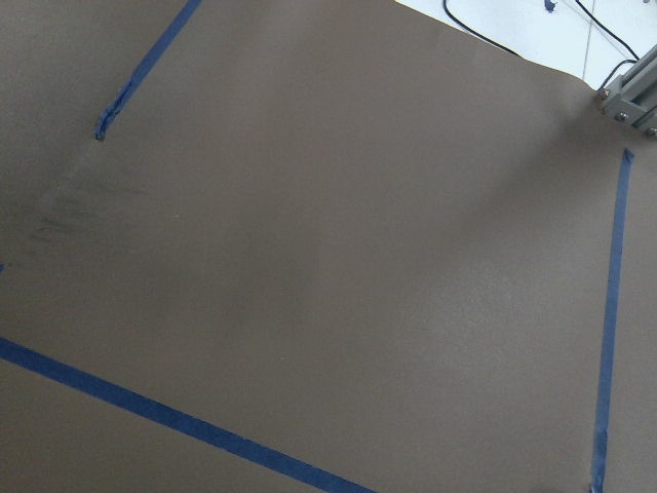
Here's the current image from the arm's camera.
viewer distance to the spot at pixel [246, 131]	35.8 centimeters
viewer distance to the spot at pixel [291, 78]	38.5 centimeters
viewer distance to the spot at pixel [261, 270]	31.8 centimeters
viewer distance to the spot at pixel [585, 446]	31.5 centimeters
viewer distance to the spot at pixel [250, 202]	33.6 centimeters
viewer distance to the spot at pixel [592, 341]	34.8 centimeters
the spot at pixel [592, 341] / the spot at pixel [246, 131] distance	29.8 centimeters
